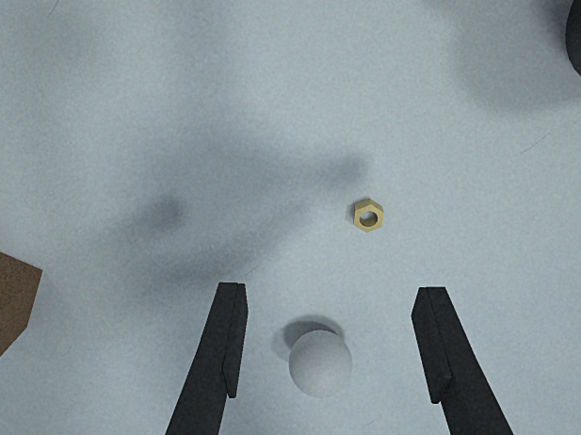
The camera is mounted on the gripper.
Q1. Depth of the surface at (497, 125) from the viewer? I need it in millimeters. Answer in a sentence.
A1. In camera coordinates, the surface at (497, 125) has a depth of 204 millimeters.

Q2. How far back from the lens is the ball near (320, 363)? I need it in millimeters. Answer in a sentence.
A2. Looking through the camera, the ball near (320, 363) is about 248 millimeters away.

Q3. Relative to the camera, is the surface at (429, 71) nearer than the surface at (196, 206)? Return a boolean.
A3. True

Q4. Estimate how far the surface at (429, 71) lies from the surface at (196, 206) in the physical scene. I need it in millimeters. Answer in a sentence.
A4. The 3D distance between the surface at (196, 206) and the surface at (429, 71) comes to 149 millimeters.

